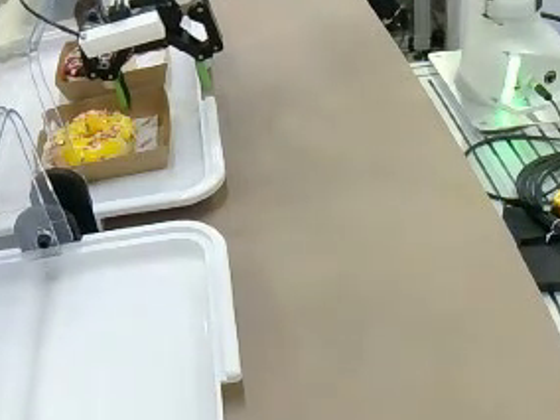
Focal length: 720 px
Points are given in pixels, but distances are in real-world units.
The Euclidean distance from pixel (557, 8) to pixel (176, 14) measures 193.7 centimetres.
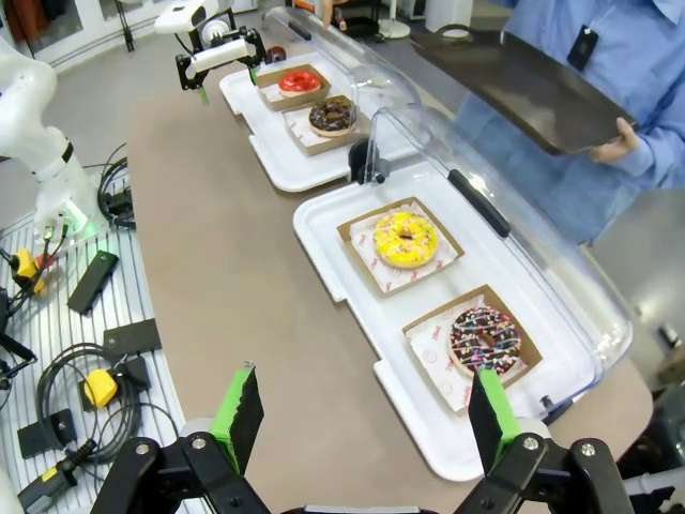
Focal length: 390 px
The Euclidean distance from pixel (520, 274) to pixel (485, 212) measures 23.2 centimetres.
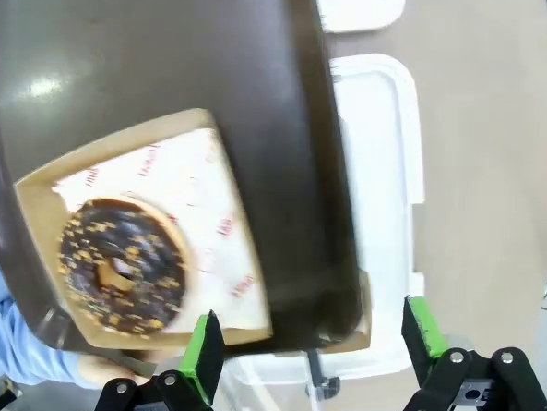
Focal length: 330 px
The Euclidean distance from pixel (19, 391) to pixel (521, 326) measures 391.0 centimetres.
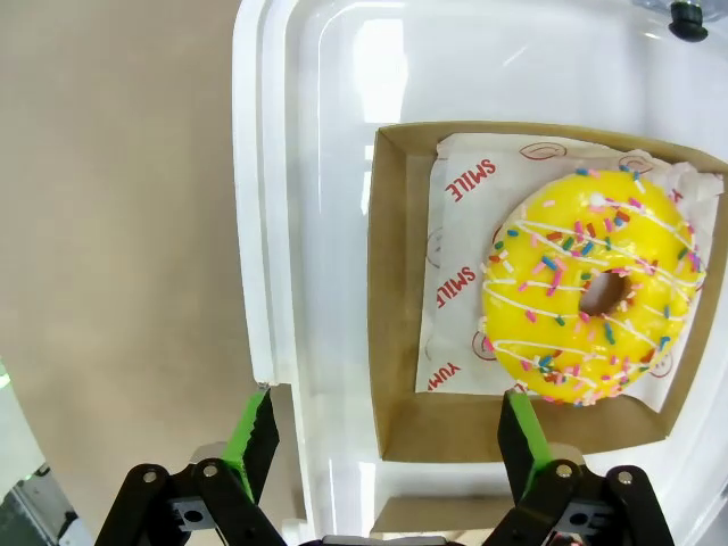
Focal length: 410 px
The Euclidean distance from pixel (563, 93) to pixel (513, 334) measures 9.2 centimetres.
